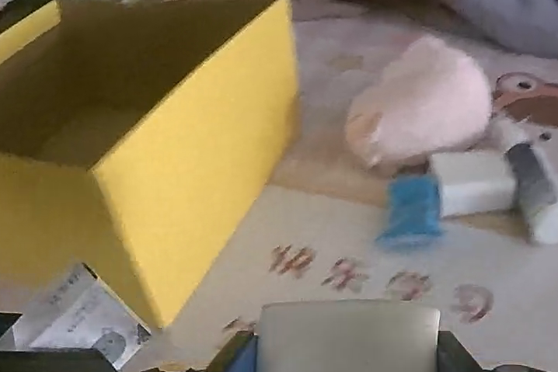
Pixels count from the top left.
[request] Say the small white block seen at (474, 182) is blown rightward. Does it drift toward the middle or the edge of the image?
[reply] the edge
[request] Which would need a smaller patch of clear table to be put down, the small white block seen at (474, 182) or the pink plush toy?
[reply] the small white block
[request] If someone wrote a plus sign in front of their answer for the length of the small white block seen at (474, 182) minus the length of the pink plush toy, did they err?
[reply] yes
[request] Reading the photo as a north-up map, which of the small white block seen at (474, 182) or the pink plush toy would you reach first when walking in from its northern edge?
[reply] the pink plush toy
